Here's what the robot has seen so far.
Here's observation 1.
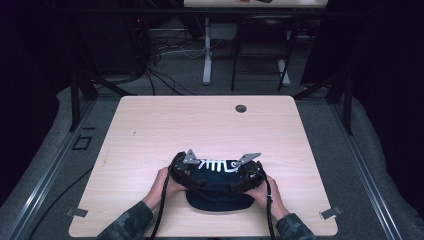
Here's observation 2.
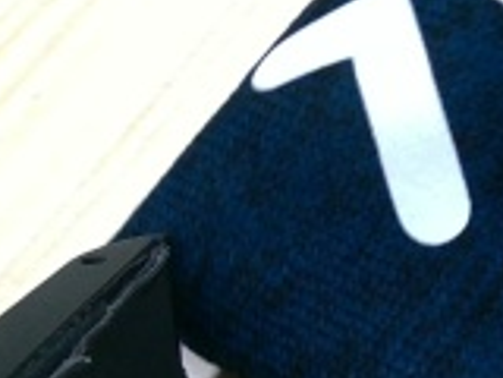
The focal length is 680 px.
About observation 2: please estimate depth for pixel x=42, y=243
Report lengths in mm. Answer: about 130mm
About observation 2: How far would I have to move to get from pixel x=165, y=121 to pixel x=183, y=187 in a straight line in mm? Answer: about 34mm
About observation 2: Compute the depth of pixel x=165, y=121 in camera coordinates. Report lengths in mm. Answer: about 135mm
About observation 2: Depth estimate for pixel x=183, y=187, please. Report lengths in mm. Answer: about 105mm
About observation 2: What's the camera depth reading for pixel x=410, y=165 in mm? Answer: about 95mm
